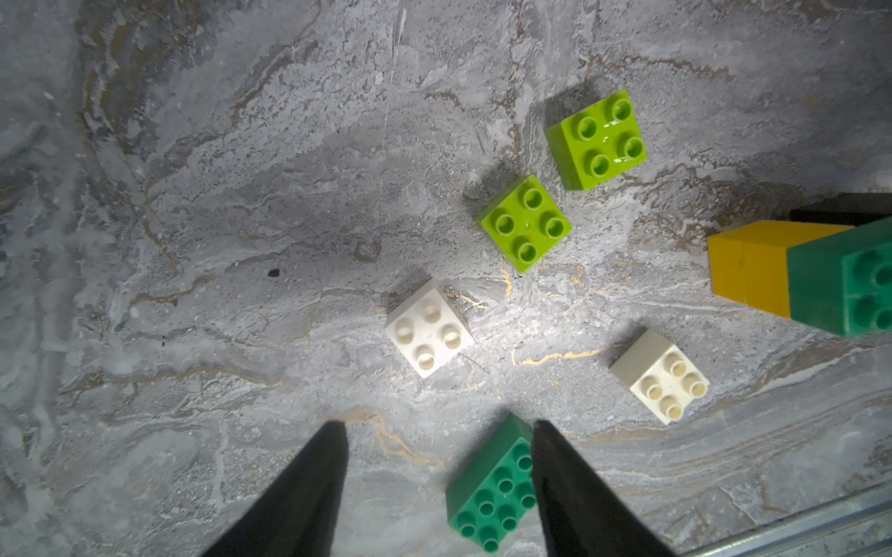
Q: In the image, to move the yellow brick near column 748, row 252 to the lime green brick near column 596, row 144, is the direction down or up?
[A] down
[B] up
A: B
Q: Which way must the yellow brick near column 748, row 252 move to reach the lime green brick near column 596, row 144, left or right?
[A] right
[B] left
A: B
